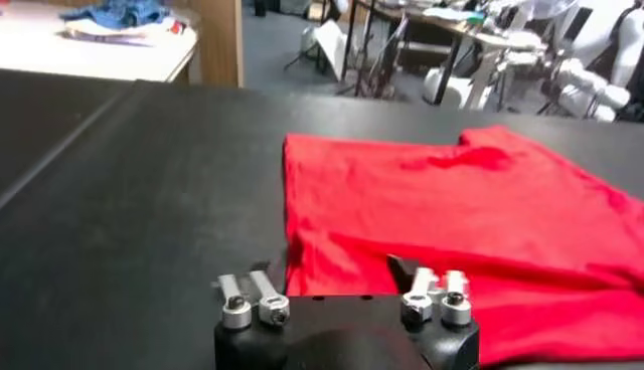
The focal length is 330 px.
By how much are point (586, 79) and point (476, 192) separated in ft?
5.113

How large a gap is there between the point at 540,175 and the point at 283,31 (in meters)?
4.765

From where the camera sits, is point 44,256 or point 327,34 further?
point 327,34

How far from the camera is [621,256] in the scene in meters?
0.362

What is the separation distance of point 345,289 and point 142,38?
81.5cm

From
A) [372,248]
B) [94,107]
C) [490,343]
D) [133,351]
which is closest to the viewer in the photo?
[133,351]

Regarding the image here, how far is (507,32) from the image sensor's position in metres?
1.619

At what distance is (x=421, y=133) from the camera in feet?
1.960

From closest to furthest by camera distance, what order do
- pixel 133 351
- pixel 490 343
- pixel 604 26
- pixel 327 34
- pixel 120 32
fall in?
1. pixel 133 351
2. pixel 490 343
3. pixel 120 32
4. pixel 604 26
5. pixel 327 34

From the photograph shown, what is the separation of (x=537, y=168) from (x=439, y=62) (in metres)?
3.700

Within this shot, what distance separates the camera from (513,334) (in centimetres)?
26.2

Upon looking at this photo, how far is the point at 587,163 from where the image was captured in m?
0.586

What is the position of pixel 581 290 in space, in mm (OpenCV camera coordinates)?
(249, 100, 316)

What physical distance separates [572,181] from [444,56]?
12.126ft

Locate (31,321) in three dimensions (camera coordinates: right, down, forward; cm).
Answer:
(-21.1, 9.8, 23.8)

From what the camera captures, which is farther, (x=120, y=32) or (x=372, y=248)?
(x=120, y=32)

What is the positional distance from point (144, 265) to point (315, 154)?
0.852ft

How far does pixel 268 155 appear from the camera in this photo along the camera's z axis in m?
0.468

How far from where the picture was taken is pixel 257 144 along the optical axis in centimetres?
48.8

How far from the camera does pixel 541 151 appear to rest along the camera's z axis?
0.555 metres

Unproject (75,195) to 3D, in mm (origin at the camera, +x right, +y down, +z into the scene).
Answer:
(-263, 10, 349)

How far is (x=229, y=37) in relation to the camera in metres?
1.009

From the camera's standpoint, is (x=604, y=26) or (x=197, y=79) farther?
(x=604, y=26)
